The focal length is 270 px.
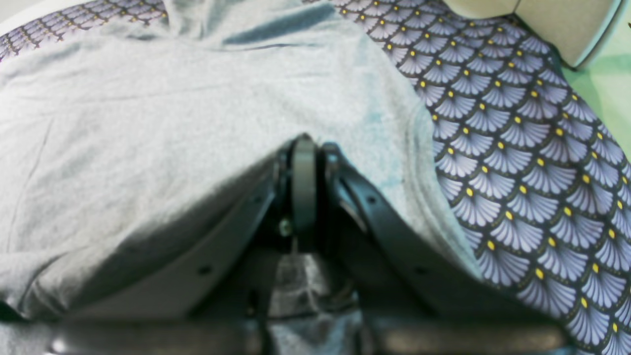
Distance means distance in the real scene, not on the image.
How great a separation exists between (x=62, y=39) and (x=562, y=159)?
0.55 m

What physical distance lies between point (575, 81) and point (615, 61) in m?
0.06

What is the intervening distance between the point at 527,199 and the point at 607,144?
0.09 m

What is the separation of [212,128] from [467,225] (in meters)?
0.23

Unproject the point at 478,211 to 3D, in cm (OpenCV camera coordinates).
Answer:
(11.9, 2.5, 19.8)

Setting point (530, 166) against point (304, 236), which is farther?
point (530, 166)

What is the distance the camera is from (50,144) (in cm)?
25.2

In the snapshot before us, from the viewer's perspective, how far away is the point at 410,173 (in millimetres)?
217

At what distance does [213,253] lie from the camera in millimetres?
63

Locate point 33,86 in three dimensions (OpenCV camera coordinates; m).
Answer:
(-0.314, -0.101, 0.293)

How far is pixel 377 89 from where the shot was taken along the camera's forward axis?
0.857 ft

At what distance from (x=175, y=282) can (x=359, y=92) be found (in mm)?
242

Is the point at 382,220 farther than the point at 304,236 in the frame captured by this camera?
No

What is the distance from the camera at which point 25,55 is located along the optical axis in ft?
1.04

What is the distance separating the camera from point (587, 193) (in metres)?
0.19

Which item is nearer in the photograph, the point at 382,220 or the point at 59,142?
the point at 382,220

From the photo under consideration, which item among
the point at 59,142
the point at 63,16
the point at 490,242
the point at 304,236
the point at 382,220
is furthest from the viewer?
the point at 63,16

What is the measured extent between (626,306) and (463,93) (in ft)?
0.62

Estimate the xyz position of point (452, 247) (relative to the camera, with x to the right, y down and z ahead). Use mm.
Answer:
(93, 48, 185)

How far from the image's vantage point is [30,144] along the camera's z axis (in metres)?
0.25

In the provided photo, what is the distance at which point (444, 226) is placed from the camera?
0.19 metres

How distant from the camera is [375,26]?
1.013ft

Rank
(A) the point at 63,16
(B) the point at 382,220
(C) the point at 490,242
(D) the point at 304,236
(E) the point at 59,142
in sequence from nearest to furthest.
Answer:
(B) the point at 382,220, (D) the point at 304,236, (C) the point at 490,242, (E) the point at 59,142, (A) the point at 63,16
